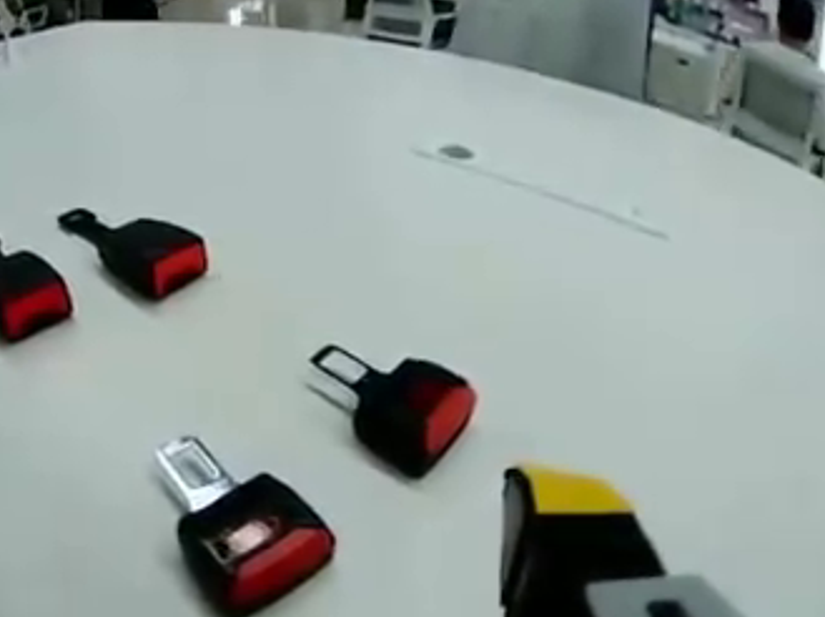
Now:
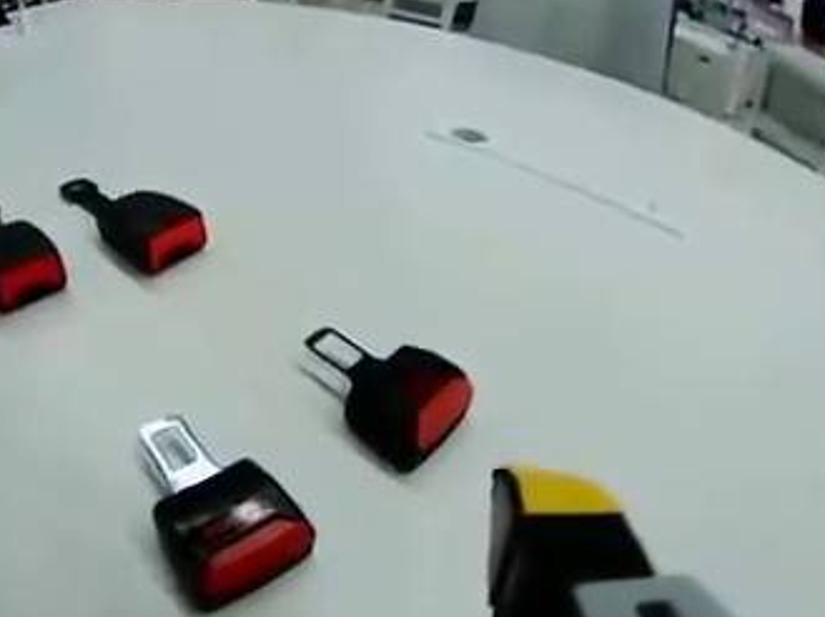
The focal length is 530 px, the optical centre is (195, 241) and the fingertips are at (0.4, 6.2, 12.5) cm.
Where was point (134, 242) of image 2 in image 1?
[137, 268]
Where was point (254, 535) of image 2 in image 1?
[278, 545]
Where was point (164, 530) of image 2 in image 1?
[188, 546]
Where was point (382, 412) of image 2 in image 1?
[389, 423]
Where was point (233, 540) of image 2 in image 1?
[258, 551]
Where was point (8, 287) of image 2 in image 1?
[15, 316]
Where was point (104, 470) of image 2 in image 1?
[121, 492]
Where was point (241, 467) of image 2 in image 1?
[260, 481]
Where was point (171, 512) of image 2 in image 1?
[196, 529]
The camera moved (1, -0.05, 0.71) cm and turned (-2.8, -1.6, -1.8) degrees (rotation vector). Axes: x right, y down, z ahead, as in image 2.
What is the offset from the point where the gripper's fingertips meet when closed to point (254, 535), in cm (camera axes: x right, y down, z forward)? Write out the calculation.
Same point in image 1: (278, 545)
Lens distortion: too large to triangulate
Depth by eye ≈ 16.7 cm
Right of the camera ≈ 2.1 cm
Down from the camera ≈ 10.5 cm
From the fingertips = (right, down, depth) - fingertips = (2.1, 10.5, 16.7) - (0.4, 6.2, 12.5) = (1.7, 4.3, 4.2) cm
Between the fingers? no
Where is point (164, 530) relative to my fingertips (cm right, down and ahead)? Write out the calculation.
Same point in image 1: (188, 546)
Lens distortion: large, but it has little effect on this depth
With the camera's turn undone = (188, 546) rotated by (2.8, 1.6, 1.8) degrees = (194, 512)
Shift in x = 194 - 164 = 30 px
Pixels from centre = 194 - 195 = -1 px
Depth = (focal length * move right - pixels from centre * move ahead) / shift = (530 * 1 - (-1) * 0.71) / 30 = (530 - (-0.71)) / 30 = 530.71 / 30 = 17.7 cm
Right of the camera ≈ -1.2 cm
Down from the camera ≈ 10.8 cm
From the fingertips = (right, down, depth) - fingertips = (-1.2, 10.8, 17.7) - (0.4, 6.2, 12.5) = (-1.6, 4.6, 5.2) cm
Between the fingers? no
